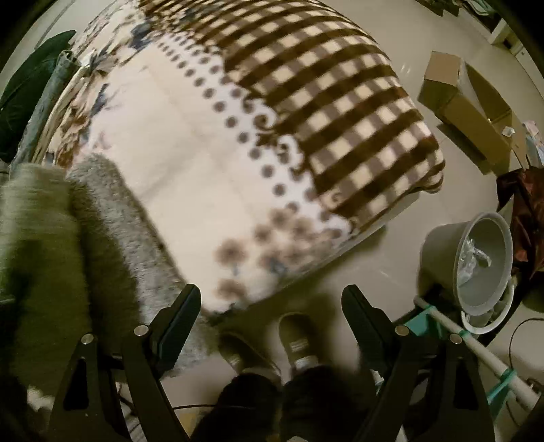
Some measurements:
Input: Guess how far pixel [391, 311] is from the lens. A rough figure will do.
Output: 40 cm or so.
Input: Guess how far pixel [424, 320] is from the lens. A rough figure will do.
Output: 38 cm or so.
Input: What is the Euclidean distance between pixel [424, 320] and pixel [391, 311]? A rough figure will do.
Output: Somewhere around 11 cm.
